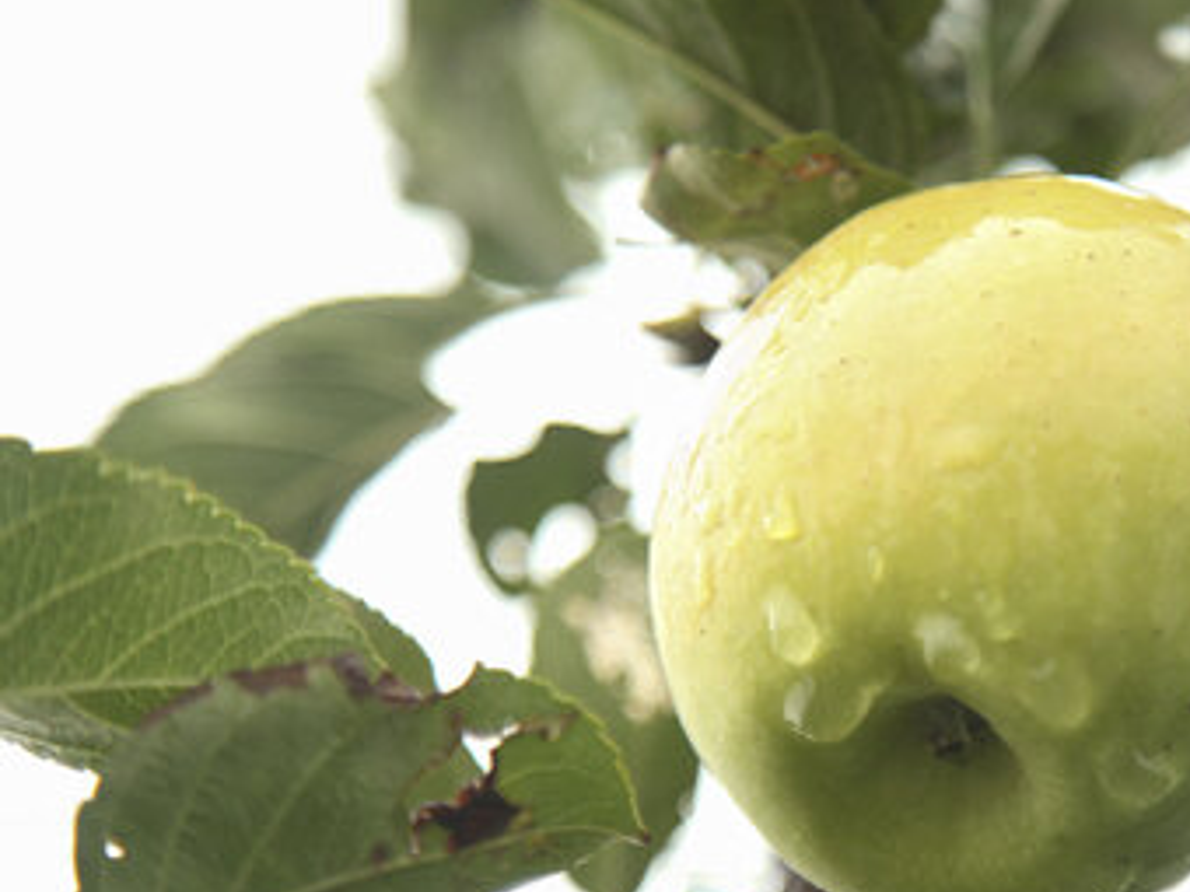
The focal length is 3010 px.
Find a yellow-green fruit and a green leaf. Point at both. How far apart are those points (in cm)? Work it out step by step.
Yellow-green fruit: at (1016, 550), depth: about 29.0 cm
Green leaf: at (330, 816), depth: about 30.3 cm
Difference in the image plane: about 7.4 cm
Depth difference = 30.3 - 29.0 = 1.3 cm
Total distance = sqrt(difference in the image plane^2 + depth difference^2) = sqrt(7.4^2 + 1.3^2) = 7.5 cm
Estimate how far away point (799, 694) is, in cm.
30.1
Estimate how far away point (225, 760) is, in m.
0.298
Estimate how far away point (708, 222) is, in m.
0.344
